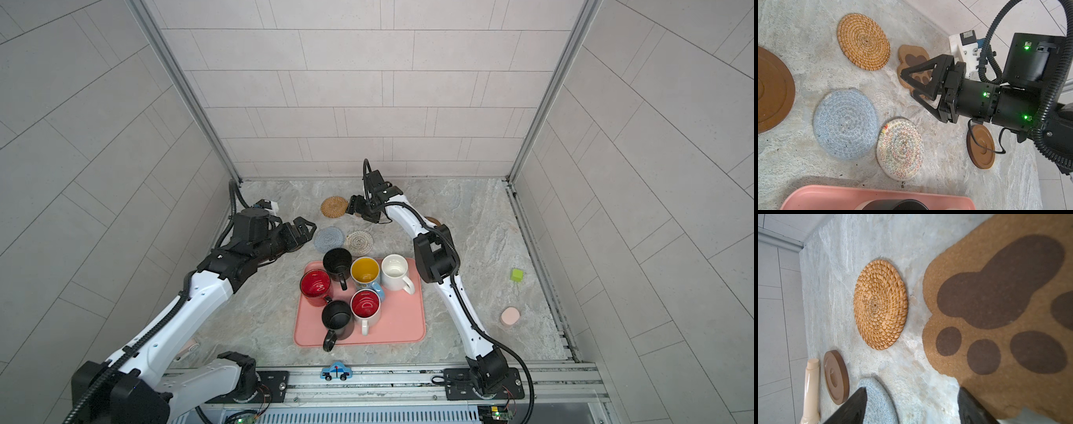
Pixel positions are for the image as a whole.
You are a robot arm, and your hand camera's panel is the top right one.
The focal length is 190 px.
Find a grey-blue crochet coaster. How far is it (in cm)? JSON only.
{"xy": [845, 123], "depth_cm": 30.1}
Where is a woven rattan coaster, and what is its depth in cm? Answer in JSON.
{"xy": [863, 40], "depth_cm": 35.9}
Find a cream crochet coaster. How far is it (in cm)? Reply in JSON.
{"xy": [899, 148], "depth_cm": 35.1}
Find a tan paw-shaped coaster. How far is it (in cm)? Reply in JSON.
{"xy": [910, 53], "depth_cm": 42.5}
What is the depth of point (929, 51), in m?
0.476
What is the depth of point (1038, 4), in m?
0.471
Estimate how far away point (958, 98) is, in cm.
29.9
